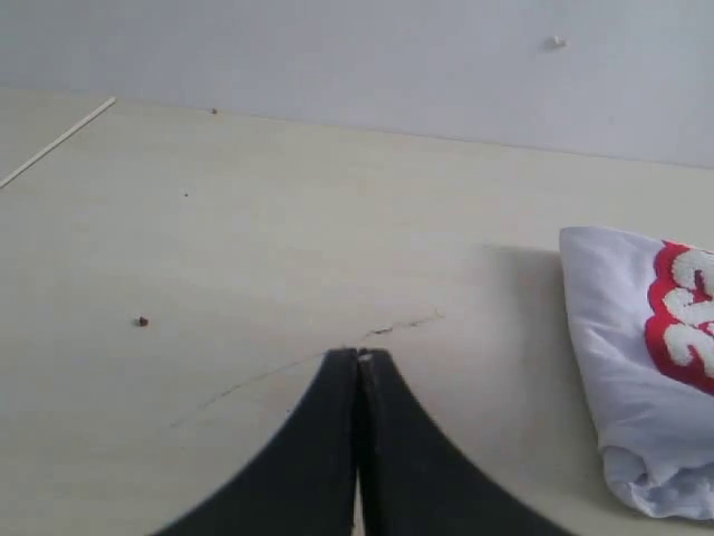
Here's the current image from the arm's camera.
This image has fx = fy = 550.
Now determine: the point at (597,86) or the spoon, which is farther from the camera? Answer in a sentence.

I'd need a view that shows the spoon, and this one doesn't.

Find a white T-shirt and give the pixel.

(625,336)

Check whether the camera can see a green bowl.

nope

